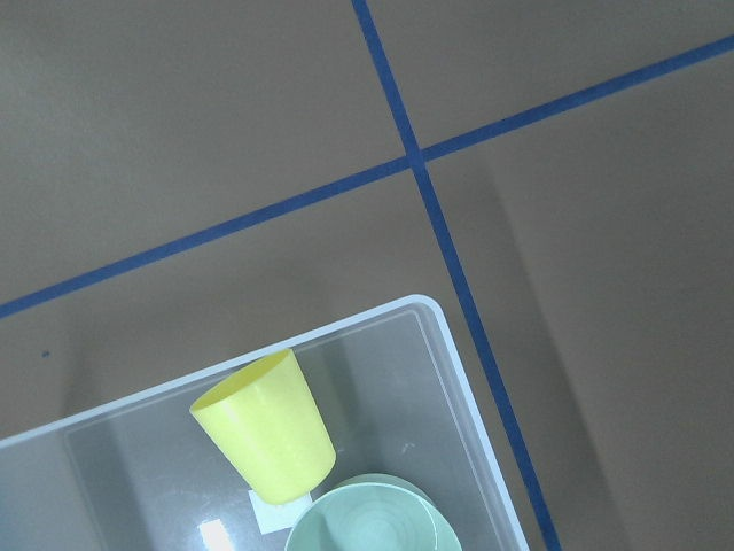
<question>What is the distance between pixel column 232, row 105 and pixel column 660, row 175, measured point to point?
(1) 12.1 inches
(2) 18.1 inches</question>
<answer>(1)</answer>
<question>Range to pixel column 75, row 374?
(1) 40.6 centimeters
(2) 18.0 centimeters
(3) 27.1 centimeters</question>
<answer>(1)</answer>
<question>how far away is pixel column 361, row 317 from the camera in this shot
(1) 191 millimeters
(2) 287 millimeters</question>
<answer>(2)</answer>
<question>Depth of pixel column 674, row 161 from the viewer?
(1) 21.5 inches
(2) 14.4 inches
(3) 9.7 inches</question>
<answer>(2)</answer>
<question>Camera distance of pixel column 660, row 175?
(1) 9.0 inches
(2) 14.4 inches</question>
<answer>(2)</answer>
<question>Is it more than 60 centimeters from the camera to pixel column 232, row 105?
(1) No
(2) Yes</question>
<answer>(1)</answer>
